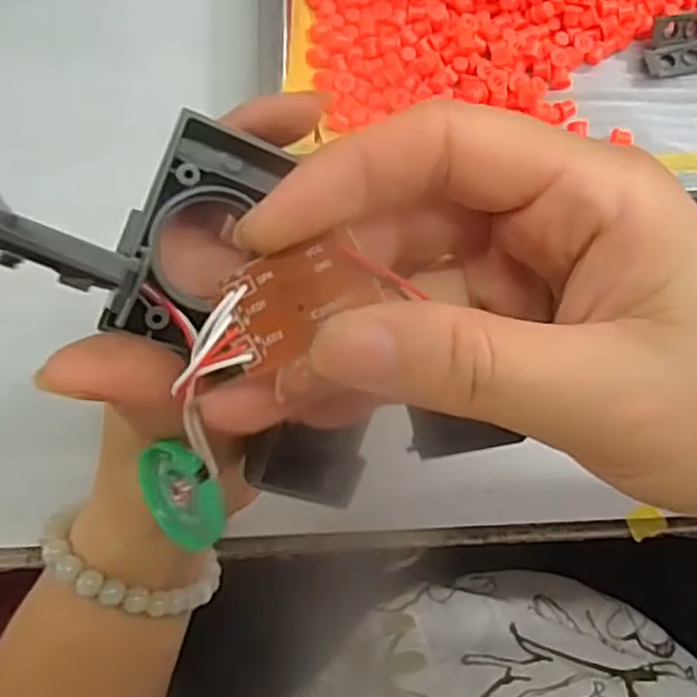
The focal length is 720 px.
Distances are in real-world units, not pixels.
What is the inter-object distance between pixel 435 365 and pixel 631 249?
0.04 m

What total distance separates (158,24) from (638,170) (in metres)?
0.26

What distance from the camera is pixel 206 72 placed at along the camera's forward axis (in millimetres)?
314

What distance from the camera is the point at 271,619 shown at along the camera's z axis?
45.7 cm

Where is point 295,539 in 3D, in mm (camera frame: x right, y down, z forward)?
(-19, 75, 300)

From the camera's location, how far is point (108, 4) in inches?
12.45

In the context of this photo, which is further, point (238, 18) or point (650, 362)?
point (238, 18)

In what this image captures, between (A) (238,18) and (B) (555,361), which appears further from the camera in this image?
(A) (238,18)

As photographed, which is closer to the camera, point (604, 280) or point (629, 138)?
point (604, 280)

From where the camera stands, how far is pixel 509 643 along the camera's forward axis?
27.9cm

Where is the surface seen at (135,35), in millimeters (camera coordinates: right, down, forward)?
(-90, -135, 315)

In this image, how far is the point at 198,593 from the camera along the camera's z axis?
25.4cm

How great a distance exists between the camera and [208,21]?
315mm

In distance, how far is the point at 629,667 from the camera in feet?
0.90

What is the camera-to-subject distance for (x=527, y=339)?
0.404 ft

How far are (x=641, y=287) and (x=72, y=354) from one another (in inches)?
4.24

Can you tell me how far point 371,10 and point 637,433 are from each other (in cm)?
24.9

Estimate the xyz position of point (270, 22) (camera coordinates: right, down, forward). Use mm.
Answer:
(-31, -134, 295)

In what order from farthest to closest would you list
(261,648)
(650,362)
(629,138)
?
(261,648), (629,138), (650,362)

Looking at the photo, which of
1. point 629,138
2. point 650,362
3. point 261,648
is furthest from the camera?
point 261,648

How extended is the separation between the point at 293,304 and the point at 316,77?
200 mm

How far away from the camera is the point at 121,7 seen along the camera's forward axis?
316 mm

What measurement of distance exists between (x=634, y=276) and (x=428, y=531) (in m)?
0.20
